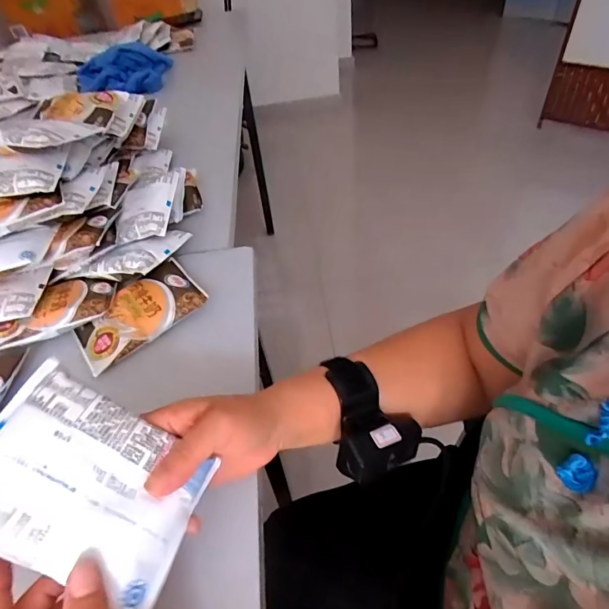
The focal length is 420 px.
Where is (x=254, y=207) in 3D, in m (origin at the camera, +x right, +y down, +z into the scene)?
(-0.238, -0.464, 1.998)

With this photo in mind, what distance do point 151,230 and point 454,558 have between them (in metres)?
0.482

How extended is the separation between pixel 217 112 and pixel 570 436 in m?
1.330

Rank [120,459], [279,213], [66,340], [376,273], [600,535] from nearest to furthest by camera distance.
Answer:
[600,535], [120,459], [66,340], [279,213], [376,273]

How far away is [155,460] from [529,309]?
260 mm

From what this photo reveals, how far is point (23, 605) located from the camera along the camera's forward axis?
0.747ft

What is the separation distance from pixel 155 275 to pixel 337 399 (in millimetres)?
259

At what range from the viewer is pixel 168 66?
1.013 metres

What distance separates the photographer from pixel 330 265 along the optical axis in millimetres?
2166

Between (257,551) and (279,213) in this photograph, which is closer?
(257,551)

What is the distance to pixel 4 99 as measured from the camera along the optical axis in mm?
913

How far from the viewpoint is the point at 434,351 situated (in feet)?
1.220

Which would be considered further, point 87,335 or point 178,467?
point 87,335

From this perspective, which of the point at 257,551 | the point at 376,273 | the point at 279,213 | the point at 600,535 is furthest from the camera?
the point at 376,273

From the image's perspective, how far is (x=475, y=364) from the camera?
36.6cm

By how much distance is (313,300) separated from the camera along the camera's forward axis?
2.241 m

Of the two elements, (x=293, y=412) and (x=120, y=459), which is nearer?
(x=120, y=459)

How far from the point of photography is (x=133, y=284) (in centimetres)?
46.8

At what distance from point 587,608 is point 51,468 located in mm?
287

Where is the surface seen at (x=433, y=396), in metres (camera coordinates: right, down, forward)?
(0.110, 0.079, 0.358)

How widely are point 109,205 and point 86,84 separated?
611mm

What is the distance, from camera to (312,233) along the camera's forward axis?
206.4cm

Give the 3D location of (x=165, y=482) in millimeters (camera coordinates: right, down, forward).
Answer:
(-84, 107, 252)
